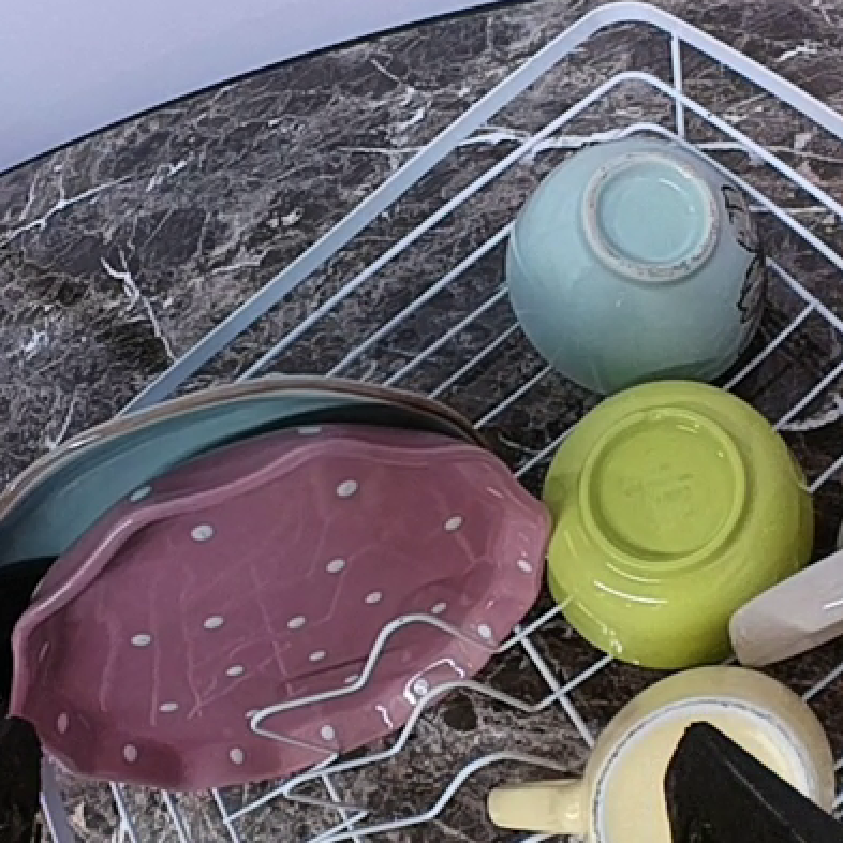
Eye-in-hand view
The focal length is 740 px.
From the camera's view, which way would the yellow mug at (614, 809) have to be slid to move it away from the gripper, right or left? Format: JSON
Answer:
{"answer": "right"}
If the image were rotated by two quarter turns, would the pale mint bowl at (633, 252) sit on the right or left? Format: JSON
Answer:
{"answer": "left"}
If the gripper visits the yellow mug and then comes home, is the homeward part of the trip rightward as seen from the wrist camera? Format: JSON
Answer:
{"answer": "no"}
